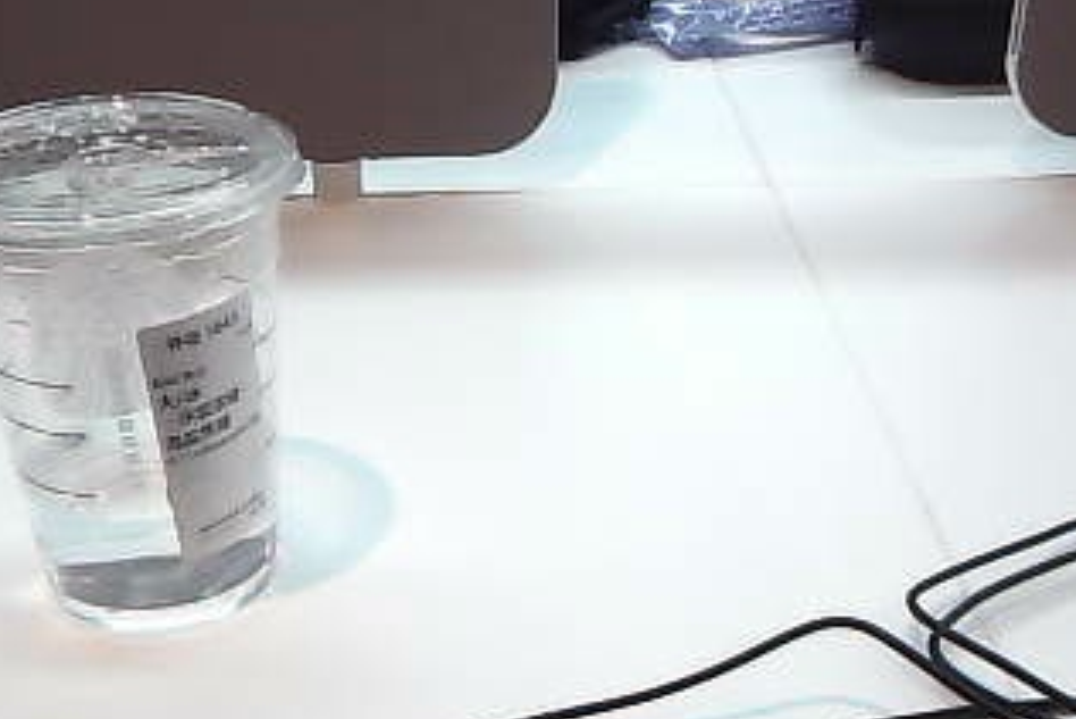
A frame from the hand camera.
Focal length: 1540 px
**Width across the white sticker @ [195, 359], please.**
2.9 cm.

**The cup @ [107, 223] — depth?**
35.5 cm.

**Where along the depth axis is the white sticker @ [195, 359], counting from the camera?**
38.0 cm.

